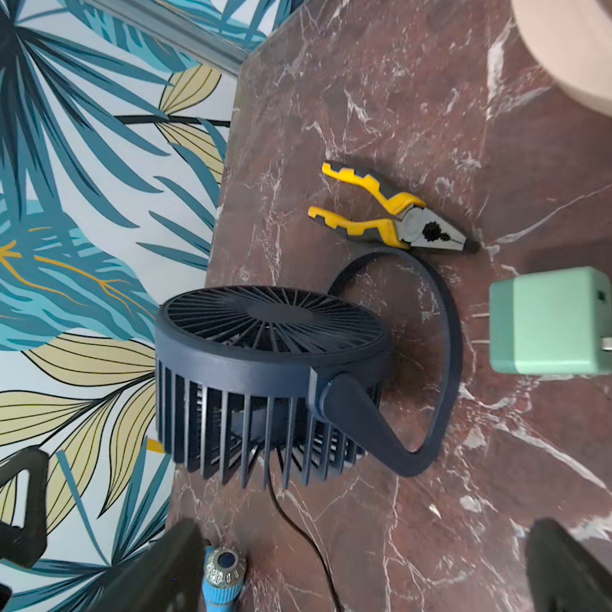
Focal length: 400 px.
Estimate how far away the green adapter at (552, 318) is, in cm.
15.6
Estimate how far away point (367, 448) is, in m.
0.190
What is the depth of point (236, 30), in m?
0.583
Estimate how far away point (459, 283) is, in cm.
23.8
